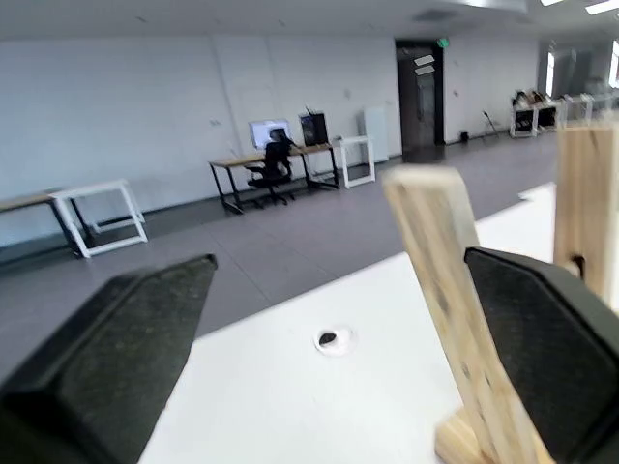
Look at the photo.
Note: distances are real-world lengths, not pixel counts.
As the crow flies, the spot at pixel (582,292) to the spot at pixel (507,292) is 1.6 cm.
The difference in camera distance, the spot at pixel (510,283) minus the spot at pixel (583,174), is -6.7 cm.
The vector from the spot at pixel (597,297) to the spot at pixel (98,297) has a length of 10.3 cm.
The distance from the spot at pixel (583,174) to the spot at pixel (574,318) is 12.7 cm.
